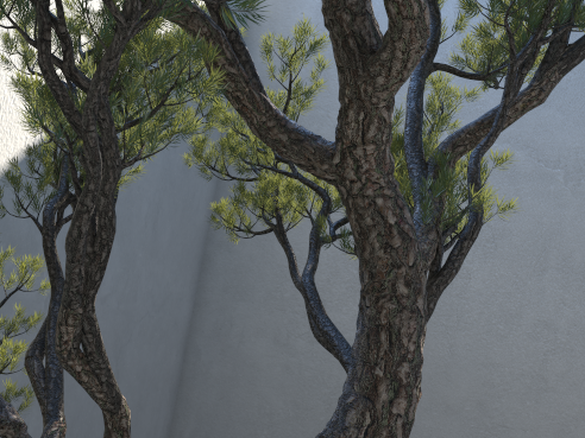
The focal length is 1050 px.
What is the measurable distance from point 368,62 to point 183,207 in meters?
3.19

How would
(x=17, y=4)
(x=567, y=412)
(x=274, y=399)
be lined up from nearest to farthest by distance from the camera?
(x=17, y=4), (x=567, y=412), (x=274, y=399)

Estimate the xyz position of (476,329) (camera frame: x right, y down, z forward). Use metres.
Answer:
(0.80, 0.48, 4.65)

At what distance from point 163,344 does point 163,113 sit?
316cm

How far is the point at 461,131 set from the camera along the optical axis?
7.05 ft

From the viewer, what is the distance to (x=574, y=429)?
4450mm

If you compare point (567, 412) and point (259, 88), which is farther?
point (567, 412)

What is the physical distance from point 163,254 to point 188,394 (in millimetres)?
761

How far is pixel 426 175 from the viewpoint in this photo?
2.11m

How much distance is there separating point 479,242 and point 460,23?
8.01 feet

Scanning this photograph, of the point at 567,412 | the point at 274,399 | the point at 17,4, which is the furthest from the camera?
the point at 274,399

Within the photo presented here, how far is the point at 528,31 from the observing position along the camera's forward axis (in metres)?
2.20

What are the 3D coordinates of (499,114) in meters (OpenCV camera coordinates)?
(0.40, -0.20, 2.09)

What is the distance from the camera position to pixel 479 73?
2426 mm

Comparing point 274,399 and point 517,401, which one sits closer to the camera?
point 517,401

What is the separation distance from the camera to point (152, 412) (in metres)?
4.86

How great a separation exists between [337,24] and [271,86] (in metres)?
3.41

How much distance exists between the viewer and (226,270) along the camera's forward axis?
5.09m

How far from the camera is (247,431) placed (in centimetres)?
492

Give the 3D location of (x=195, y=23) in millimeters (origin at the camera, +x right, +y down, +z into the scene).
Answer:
(-171, -342, 1856)

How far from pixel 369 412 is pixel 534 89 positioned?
760 mm

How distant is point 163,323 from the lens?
4.84m

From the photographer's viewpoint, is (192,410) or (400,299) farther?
(192,410)
